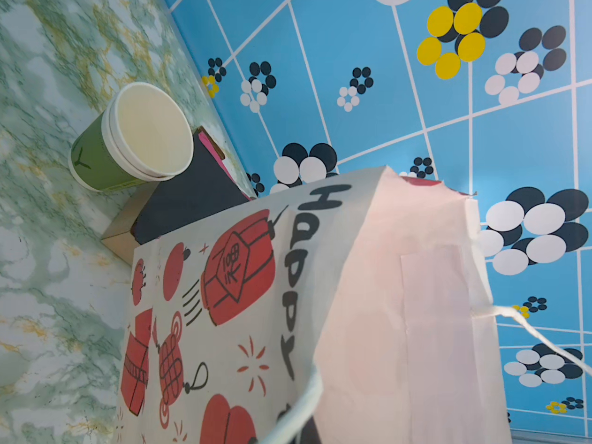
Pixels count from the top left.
how long is the green paper cup actually, not in the image
In inches, please. -> 5.1 inches
